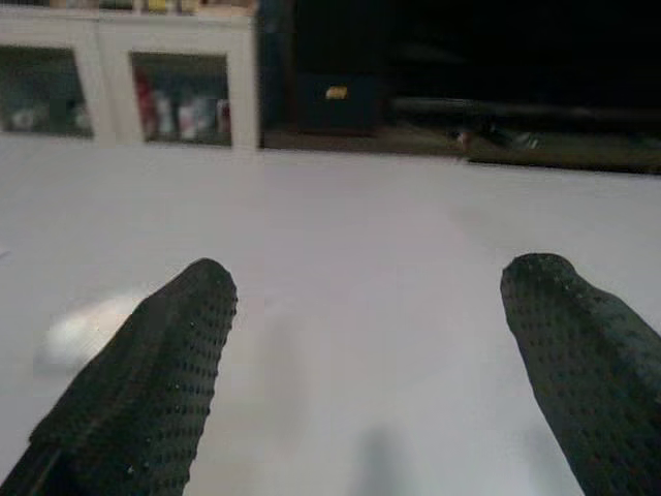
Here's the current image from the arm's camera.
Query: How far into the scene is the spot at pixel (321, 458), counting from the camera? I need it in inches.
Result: Its depth is about 7.2 in.
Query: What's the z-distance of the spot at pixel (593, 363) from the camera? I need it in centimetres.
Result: Around 6.7 cm.
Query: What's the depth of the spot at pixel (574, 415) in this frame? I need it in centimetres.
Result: The spot at pixel (574, 415) sits about 7.3 cm away.
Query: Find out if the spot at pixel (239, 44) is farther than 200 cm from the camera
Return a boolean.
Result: False
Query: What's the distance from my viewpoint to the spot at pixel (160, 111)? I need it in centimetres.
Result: 107.1 cm from the camera.
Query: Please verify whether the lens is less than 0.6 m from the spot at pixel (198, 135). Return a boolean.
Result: False
